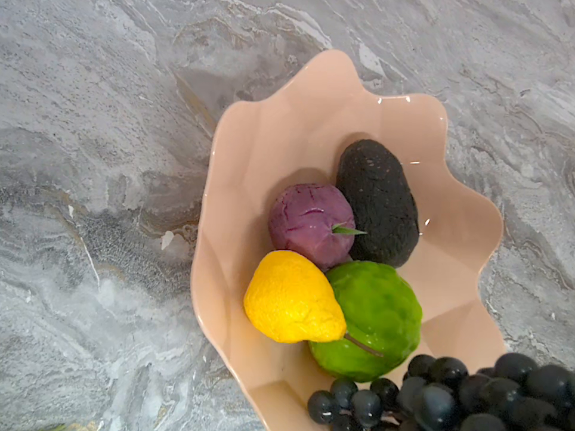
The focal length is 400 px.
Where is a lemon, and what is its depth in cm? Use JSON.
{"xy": [288, 298], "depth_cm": 23.0}
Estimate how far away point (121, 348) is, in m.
0.248
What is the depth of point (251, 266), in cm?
27.6
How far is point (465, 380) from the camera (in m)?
0.182
